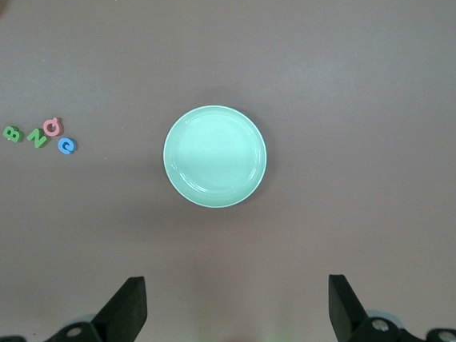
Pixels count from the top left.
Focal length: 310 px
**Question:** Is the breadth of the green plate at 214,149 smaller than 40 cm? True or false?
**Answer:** True.

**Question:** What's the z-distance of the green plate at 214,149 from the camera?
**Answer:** Close to 61.4 cm.

